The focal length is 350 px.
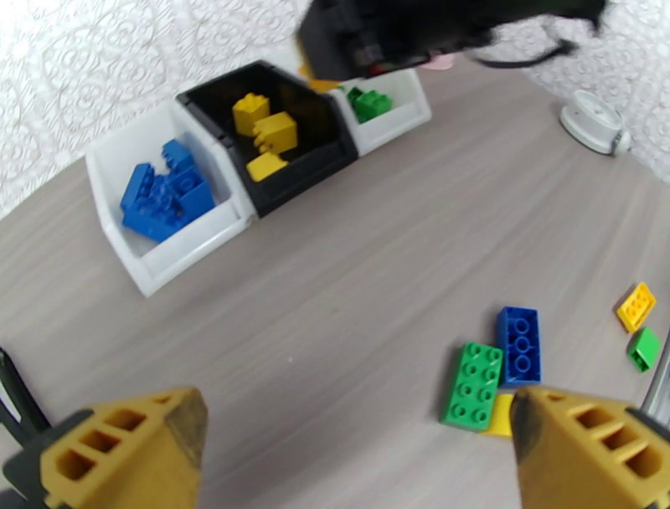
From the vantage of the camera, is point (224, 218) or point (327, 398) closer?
point (327, 398)

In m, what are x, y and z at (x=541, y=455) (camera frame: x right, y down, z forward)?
(0.050, 0.056, 0.068)

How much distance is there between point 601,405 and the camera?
0.212 feet

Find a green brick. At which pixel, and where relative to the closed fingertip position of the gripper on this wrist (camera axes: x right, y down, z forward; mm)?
(472, 386), offset (82, 52, 129)

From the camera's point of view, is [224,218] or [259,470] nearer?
[259,470]

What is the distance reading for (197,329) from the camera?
0.260 metres

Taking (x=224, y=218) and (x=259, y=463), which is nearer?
(x=259, y=463)

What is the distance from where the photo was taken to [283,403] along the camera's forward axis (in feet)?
0.757

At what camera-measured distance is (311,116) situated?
35.4cm

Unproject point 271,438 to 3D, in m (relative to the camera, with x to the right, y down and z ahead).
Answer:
(-0.057, 0.138, 0.214)

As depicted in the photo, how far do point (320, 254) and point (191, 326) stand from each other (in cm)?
12.9

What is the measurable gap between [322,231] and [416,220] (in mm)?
90

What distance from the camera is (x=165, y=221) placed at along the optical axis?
27.6 centimetres

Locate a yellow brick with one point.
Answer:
(502, 417)

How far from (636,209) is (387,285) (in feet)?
1.315

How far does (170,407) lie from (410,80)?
399 millimetres

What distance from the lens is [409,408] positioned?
23.1 centimetres

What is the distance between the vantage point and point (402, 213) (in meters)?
0.339

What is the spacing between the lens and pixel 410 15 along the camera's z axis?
146 mm
